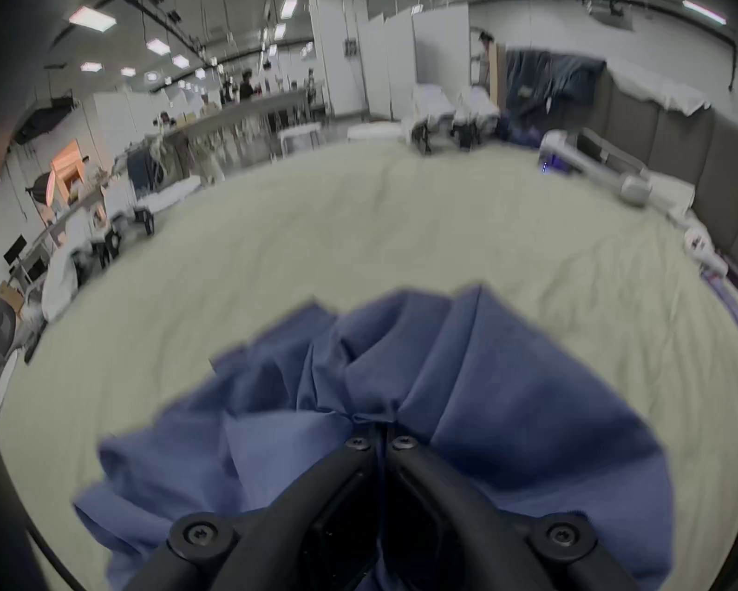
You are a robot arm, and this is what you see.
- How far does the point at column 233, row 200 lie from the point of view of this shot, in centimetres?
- The point at column 233, row 200 sits about 49 cm away.
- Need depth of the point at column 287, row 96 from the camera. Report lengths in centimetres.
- Close to 154 cm.
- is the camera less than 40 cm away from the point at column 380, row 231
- Yes.
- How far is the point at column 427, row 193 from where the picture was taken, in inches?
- Depth: 15 in.
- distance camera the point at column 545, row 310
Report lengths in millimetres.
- It's about 190 mm away.
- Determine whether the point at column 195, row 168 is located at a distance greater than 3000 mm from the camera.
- No.
